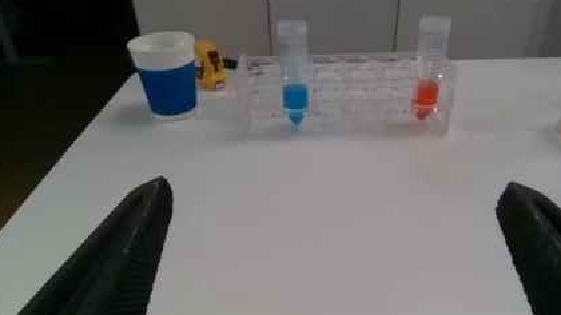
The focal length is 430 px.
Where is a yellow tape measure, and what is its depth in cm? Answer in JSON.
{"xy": [209, 58], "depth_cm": 59.6}
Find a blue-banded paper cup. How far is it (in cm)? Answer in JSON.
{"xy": [160, 50], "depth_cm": 53.0}
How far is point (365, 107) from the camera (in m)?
0.48
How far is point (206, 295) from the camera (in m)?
0.31
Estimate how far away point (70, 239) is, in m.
0.36
